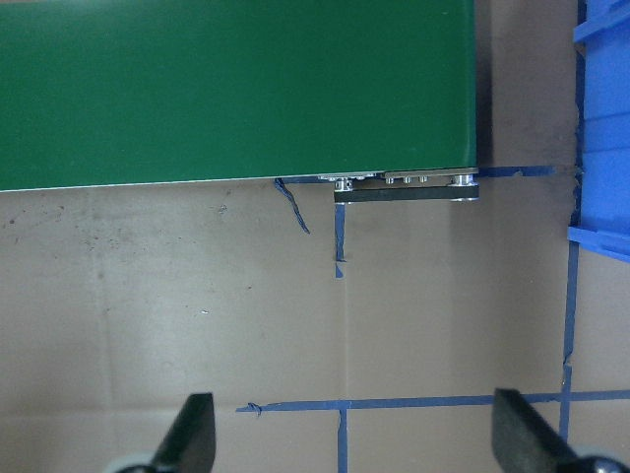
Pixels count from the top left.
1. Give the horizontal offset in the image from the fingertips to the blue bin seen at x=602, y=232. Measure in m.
The side-to-side move that centers the gripper on the blue bin seen at x=602, y=232 is 0.240 meters to the right.
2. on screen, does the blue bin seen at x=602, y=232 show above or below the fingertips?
The blue bin seen at x=602, y=232 appears above the fingertips in the 2D image.
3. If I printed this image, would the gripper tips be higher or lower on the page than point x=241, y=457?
In the image, the gripper tips appear higher than point x=241, y=457.
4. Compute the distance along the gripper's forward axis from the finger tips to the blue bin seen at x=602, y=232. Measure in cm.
The approach-axis offset between the TCP and the blue bin seen at x=602, y=232 is 24.6 centimeters.
